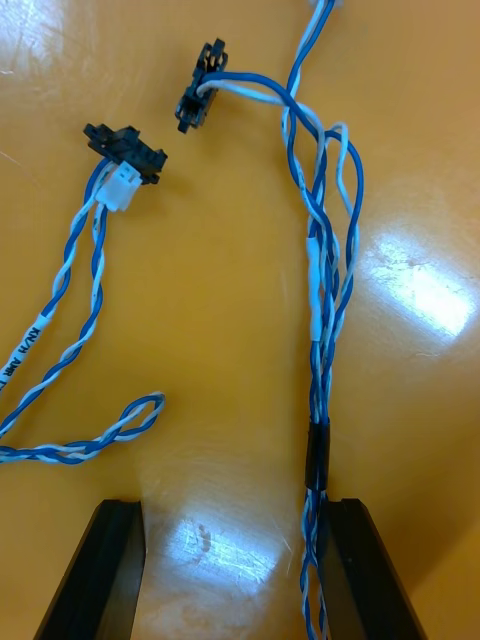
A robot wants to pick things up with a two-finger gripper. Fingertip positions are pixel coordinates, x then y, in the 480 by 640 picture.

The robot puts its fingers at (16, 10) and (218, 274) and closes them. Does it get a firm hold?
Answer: Yes

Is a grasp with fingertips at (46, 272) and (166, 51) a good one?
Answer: No

